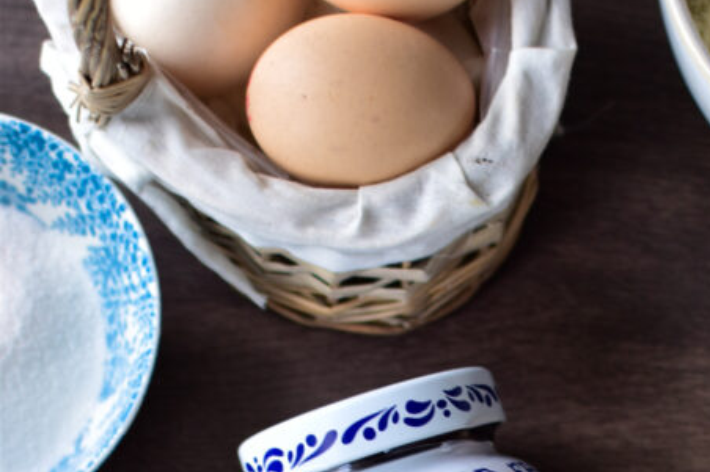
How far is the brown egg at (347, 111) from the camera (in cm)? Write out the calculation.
Endpoints: (246, 100), (475, 100)
Physical size ~ 5.3 cm
Size in the image = 475 - 246 = 229 px
Focal length ~ 2600 px
Distance from the camera = focal length * physical size / size in the image = 2600 * 5.3 / 229 = 60.2 cm
